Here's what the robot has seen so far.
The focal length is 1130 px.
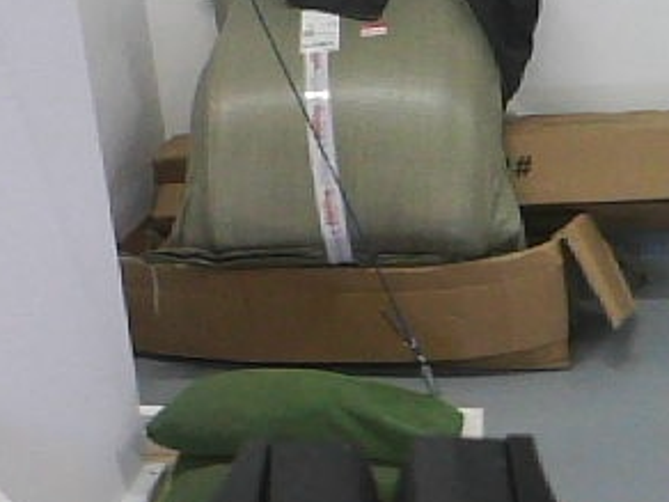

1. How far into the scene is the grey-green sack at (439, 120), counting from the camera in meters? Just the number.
2.01
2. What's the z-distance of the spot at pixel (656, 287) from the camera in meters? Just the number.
2.43
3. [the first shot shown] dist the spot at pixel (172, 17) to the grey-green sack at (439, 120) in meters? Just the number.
0.86
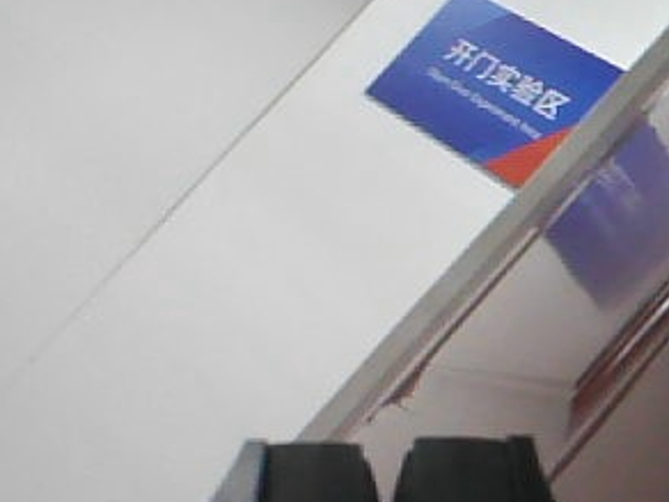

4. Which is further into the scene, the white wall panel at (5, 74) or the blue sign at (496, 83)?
white wall panel
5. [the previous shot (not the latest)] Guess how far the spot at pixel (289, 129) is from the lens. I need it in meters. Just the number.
2.03
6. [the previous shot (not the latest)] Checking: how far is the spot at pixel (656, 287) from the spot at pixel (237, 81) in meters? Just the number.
1.02
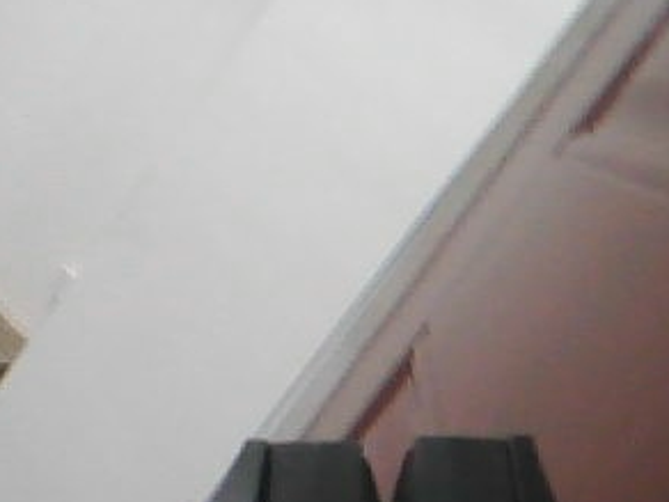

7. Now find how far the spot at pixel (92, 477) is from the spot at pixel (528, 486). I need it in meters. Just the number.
2.18
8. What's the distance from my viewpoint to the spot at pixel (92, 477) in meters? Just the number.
2.19
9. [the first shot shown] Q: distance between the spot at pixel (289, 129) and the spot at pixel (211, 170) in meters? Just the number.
0.16
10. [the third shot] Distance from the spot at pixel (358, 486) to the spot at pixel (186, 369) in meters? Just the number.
2.08
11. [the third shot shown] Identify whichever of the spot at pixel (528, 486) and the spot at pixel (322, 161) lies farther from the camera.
spot at pixel (322, 161)
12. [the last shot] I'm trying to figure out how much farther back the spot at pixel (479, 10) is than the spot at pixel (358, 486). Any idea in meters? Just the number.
1.86
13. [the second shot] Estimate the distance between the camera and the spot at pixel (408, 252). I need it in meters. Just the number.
2.10
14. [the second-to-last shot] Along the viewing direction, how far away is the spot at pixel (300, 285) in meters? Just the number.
2.18
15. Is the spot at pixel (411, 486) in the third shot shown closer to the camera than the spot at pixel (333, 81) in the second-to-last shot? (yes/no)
yes
